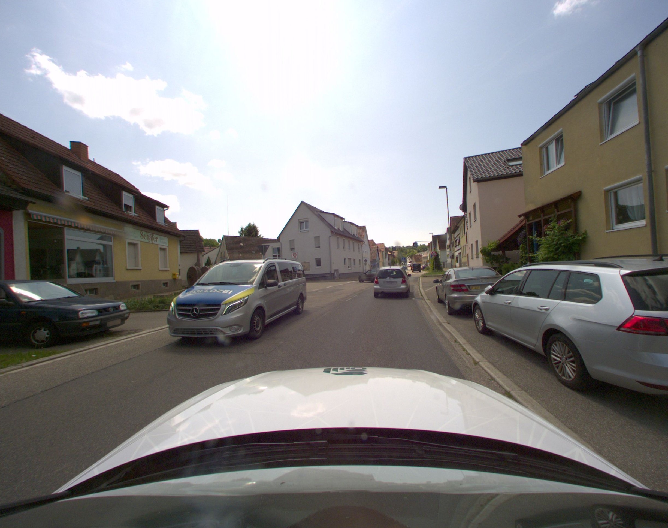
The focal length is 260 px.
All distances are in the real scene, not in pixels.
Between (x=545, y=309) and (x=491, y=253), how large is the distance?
15.2 m

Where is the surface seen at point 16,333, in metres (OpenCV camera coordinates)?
(-6.65, 1.44, 5.71)

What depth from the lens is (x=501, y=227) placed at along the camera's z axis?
17.1 meters

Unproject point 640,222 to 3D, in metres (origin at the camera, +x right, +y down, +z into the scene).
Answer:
(8.51, -1.15, 7.12)

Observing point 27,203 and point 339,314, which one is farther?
point 27,203

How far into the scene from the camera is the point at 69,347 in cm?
547

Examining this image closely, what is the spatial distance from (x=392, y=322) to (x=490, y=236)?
1382cm

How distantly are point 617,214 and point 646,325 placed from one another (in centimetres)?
982

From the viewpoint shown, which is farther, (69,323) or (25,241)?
(25,241)

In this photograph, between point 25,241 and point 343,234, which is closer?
point 25,241

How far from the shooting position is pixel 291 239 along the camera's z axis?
39394 millimetres

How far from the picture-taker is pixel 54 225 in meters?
12.0

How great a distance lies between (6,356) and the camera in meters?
5.06

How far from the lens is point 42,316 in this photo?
5.85 metres

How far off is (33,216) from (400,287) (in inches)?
619

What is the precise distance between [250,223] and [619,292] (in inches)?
3183

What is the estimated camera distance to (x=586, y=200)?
345 inches

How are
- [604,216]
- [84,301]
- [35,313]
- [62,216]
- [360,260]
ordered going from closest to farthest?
[35,313] < [84,301] < [604,216] < [62,216] < [360,260]

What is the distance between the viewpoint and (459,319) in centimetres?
727

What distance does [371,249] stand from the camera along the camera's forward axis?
67251 mm

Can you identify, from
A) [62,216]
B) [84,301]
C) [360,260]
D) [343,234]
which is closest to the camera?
[84,301]

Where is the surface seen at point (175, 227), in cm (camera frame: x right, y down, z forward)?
(-1360, -306, 2319)

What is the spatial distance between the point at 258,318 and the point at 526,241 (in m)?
12.8
